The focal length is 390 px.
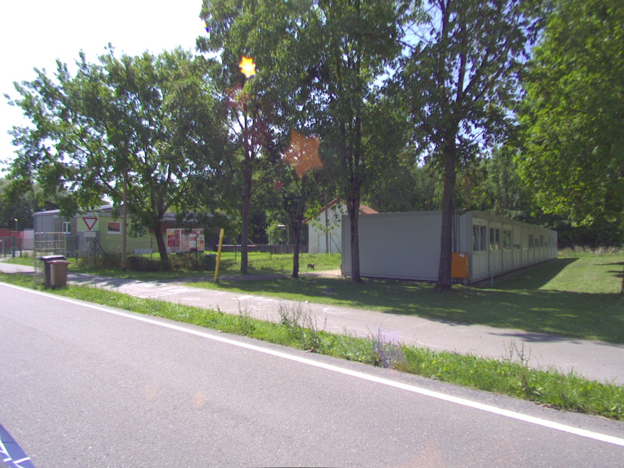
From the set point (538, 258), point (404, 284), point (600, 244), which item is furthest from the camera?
point (600, 244)

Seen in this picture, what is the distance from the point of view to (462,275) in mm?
15196

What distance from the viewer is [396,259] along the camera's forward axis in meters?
17.4

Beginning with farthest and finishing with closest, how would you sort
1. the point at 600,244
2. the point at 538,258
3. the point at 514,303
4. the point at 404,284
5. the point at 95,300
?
the point at 600,244 > the point at 538,258 > the point at 404,284 > the point at 514,303 > the point at 95,300

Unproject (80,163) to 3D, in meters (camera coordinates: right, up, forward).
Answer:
(-14.94, 4.40, 24.56)

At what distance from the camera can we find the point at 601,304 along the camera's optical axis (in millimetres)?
10320

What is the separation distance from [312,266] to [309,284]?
509 inches

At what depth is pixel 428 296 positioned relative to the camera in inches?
467

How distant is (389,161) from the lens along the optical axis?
44.4 ft

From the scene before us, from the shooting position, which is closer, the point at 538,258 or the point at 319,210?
the point at 319,210

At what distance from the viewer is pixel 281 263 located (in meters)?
27.4

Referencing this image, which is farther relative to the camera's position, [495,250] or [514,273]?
[514,273]

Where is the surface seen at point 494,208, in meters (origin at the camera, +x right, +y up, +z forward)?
(6.82, 0.94, 14.81)

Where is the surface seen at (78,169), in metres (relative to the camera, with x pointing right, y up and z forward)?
(-14.62, 3.90, 23.84)

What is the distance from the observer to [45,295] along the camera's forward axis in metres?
11.0

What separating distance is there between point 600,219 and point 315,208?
20.6 m

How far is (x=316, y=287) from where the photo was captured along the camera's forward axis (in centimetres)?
1390

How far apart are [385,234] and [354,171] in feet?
15.3

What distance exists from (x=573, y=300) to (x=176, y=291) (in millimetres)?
11427

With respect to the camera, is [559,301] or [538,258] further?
[538,258]

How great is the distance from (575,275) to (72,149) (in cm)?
2994

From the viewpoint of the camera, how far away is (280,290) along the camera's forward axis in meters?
12.0

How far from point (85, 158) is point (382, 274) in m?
20.4
